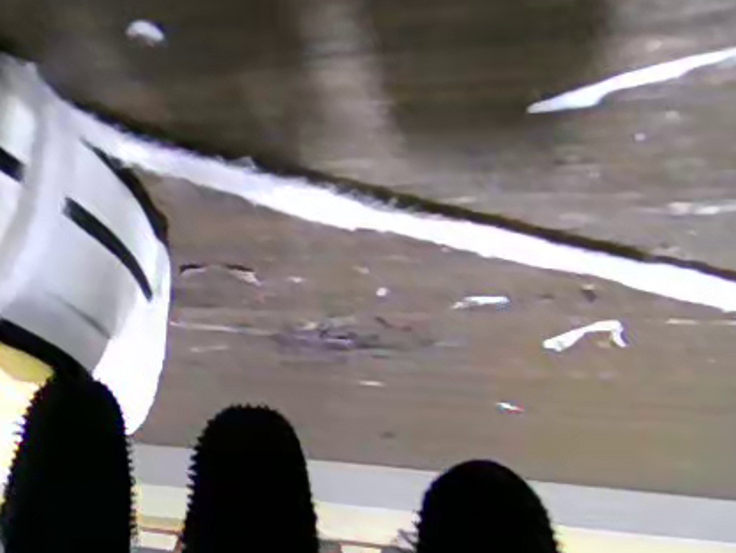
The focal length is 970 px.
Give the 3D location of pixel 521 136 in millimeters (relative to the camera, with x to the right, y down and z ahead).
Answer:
(19, -18, 144)

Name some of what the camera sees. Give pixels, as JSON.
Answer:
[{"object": "lace", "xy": [23, 216]}]

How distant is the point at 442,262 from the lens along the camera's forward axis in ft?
0.665

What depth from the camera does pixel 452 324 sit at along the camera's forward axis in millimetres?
247

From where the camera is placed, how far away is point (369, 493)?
1.682 feet

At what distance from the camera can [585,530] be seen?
48.2 cm

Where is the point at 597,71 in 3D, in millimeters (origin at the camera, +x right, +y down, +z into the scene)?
(24, -23, 126)

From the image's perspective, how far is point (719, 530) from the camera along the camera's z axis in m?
0.471

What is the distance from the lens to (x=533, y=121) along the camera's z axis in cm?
13.9

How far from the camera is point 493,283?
0.700ft

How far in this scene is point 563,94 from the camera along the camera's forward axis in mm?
132
